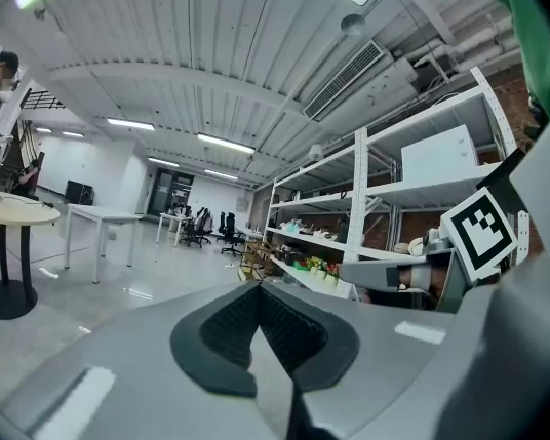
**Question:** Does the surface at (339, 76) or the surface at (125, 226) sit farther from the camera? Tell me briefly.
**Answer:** Looks like the surface at (125, 226).

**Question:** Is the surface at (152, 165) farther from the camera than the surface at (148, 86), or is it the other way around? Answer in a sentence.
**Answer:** I think the surface at (152, 165).

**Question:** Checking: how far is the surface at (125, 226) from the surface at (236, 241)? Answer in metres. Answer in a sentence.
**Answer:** They're about 3.65 m apart.

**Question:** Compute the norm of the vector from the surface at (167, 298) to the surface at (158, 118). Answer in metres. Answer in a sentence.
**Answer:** The distance is about 3.64 m.

